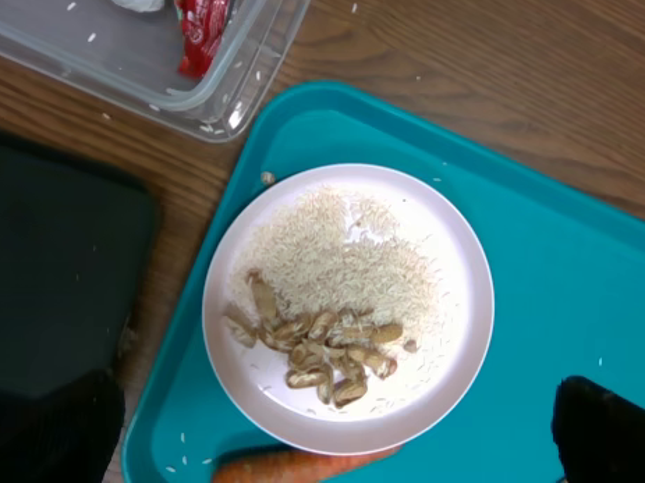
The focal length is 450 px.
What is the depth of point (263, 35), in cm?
28.9
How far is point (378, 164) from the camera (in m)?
0.30
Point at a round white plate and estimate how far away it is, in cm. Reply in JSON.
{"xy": [364, 428], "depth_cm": 30.0}
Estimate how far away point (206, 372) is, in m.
0.30
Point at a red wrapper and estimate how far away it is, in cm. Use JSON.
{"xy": [204, 2], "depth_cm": 24.6}
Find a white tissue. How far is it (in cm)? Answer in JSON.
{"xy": [145, 2], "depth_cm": 25.7}
